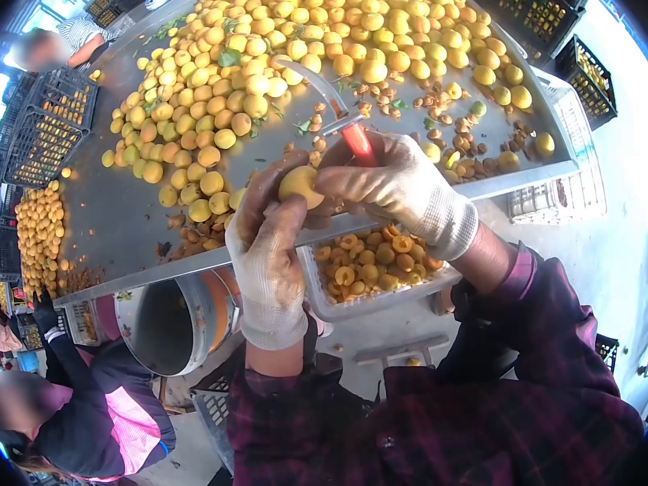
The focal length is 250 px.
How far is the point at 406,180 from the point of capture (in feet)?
0.58

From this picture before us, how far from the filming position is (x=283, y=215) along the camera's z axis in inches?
6.99

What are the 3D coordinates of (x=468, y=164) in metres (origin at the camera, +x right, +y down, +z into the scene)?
(0.244, -0.130, 0.353)

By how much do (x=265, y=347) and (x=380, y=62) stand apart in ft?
1.56

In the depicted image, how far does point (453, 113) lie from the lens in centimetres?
37.2

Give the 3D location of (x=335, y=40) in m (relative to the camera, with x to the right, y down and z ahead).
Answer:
(0.027, -0.403, 0.373)

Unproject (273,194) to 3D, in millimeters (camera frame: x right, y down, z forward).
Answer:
(-44, -42, 211)

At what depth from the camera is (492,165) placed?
1.097 feet

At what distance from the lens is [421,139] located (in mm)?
370

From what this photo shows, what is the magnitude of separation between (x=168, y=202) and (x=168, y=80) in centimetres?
31.5

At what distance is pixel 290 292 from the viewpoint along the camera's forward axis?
0.19 metres

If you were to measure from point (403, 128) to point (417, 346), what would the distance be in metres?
0.67

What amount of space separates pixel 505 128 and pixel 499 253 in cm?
34.9

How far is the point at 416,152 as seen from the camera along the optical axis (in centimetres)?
18.6

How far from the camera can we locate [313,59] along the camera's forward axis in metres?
0.38

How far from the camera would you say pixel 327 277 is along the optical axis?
65.8 cm

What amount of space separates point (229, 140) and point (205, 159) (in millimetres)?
55

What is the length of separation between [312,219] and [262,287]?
9.1 centimetres
